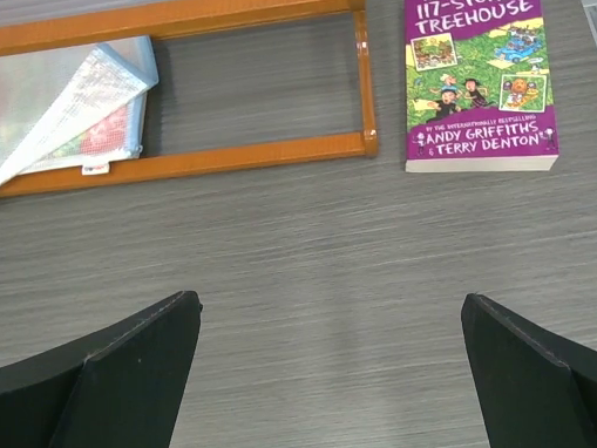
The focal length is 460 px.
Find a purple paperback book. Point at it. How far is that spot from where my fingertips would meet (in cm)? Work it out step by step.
Where the fingertips would meet: pixel (327, 302), depth ≈ 14.9 cm
Purple paperback book: pixel (481, 115), depth ≈ 40.8 cm
Ahead = object depth - fingertip depth = 40.8 - 14.9 = 25.9 cm
Right of the fingertips ≈ 13.2 cm
Down from the fingertips ≈ -13.5 cm
Total distance = √(ahead² + right² + down²) = √(25.9² + 13.2² + (-13.5)²) = 32.1 cm
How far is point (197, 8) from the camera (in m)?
0.323
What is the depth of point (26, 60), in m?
0.474
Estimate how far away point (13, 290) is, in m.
0.441
